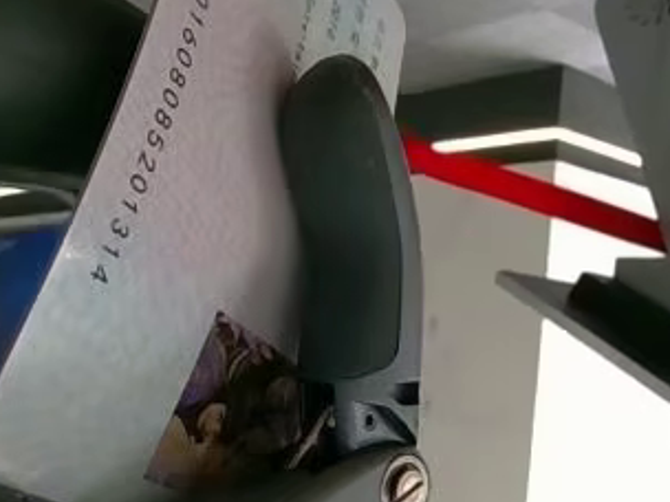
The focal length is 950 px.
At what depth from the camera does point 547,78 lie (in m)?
3.38

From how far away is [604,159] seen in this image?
3.48 m

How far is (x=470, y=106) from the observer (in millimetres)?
3609

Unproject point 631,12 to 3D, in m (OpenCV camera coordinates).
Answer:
(0.402, -0.323, 1.306)

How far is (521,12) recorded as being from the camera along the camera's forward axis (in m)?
2.87

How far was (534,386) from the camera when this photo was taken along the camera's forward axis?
3270 millimetres

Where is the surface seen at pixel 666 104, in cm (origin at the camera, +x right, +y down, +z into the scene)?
(43.1, -18.9, 124.4)

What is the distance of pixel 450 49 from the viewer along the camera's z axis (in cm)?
326.4

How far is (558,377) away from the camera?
336.2 cm

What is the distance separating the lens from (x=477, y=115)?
11.751 ft

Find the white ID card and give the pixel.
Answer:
(208, 208)
